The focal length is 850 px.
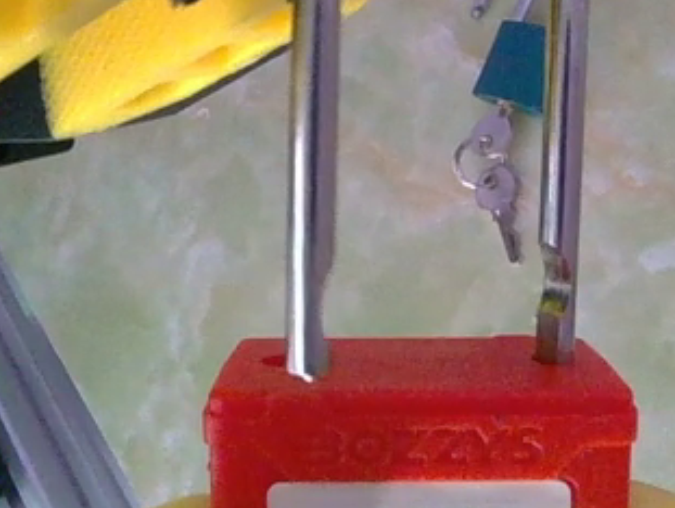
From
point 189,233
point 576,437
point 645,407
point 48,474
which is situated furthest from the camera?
point 48,474

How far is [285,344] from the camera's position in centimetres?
8.9

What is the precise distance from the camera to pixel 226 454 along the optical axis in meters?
0.076

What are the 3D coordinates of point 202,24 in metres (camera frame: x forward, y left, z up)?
(0.092, 0.014, 0.025)

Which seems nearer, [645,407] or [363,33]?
[645,407]

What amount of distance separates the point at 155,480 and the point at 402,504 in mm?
250

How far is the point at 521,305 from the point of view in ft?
0.780

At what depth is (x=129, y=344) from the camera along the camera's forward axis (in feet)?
1.087

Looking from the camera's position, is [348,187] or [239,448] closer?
[239,448]

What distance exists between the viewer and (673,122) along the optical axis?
22.1 cm

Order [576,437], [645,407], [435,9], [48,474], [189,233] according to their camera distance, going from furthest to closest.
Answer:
[48,474]
[189,233]
[435,9]
[645,407]
[576,437]

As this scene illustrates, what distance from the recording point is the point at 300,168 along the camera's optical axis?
0.075 metres

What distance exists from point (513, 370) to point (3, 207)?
0.366m

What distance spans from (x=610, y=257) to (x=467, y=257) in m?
0.044

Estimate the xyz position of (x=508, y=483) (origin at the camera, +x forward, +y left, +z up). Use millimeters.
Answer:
(75, -15, -20)

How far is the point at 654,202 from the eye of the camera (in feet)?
0.722

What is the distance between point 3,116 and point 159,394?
217 mm

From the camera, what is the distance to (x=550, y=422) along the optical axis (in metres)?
0.074

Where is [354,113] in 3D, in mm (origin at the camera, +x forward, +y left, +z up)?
(288, -6, 48)

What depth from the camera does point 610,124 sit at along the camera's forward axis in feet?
0.761

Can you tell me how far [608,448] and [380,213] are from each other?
202mm
